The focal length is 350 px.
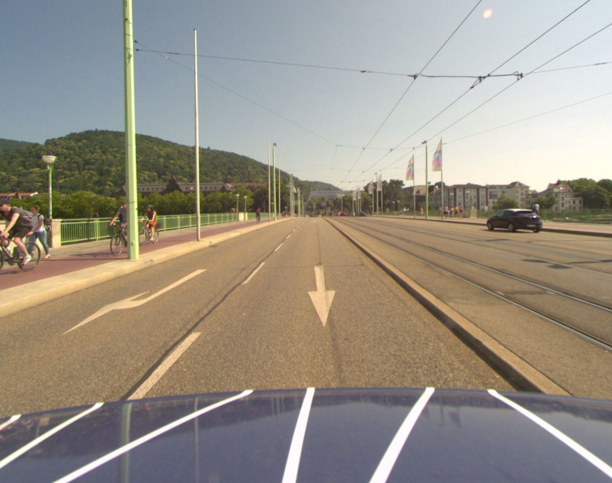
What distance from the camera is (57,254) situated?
12.7m

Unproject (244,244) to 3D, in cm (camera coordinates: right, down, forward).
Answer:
(-305, 11, 1757)

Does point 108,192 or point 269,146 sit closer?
point 108,192

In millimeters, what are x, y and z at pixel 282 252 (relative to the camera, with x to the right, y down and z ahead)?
(-911, 409, 13765)

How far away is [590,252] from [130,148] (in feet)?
50.3

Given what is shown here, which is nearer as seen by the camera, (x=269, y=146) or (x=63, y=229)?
(x=63, y=229)

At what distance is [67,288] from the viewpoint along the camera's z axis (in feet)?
24.3

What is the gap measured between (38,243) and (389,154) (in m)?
19.4

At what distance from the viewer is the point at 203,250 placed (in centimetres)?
1520

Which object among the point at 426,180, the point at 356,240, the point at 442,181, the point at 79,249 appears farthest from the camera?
the point at 426,180

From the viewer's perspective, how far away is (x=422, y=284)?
23.3ft

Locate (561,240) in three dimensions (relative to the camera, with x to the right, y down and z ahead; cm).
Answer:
(1194, -9, 1636)

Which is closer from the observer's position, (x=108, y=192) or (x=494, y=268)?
(x=494, y=268)

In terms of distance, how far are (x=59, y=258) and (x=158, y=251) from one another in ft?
9.91

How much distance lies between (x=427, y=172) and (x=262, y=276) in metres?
43.9

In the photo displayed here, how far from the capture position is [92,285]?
789 cm

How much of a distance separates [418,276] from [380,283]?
870 mm

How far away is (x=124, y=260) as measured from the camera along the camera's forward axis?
11.3 m

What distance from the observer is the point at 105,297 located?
7380 mm

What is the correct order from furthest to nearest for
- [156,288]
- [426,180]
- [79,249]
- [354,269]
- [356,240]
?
1. [426,180]
2. [356,240]
3. [79,249]
4. [354,269]
5. [156,288]

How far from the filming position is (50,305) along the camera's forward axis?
664cm

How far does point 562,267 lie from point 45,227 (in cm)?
1419

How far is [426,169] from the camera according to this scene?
1885 inches
